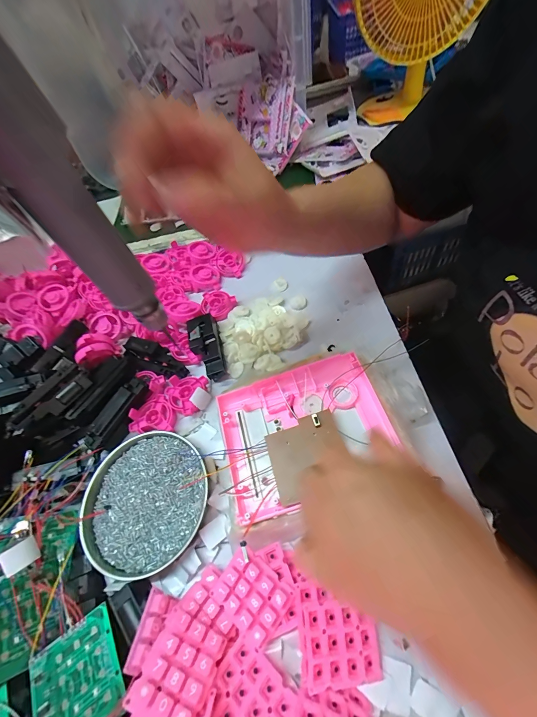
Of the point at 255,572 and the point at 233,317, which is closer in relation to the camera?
the point at 255,572

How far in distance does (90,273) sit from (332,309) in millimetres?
311

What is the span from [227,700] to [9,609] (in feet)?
0.645

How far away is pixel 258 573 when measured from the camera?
0.819 ft

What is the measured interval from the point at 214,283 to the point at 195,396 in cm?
20.6

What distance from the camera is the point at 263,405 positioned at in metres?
0.326

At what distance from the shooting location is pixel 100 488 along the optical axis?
0.327m

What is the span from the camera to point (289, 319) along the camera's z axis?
414mm

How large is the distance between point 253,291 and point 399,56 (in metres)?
0.512

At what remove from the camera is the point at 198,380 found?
38.3 cm

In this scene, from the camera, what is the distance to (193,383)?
381mm

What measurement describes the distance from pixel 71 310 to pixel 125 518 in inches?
13.24

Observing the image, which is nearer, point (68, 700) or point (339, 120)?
point (68, 700)

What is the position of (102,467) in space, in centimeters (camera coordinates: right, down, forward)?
(-18.7, 12.4, 33.1)

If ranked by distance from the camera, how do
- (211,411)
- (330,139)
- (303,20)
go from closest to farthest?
(211,411) → (303,20) → (330,139)

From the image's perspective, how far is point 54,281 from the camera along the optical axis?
18.87 inches

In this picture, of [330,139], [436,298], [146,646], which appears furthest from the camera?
[436,298]

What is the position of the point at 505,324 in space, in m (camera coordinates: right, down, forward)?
(0.163, -0.023, 0.201)

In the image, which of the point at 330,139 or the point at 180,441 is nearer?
the point at 180,441

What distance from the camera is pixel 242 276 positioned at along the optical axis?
0.488 metres

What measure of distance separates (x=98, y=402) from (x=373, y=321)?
0.364 m

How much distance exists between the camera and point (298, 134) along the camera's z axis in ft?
1.899

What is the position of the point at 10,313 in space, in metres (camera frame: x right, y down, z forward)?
(-0.399, -0.070, 0.453)
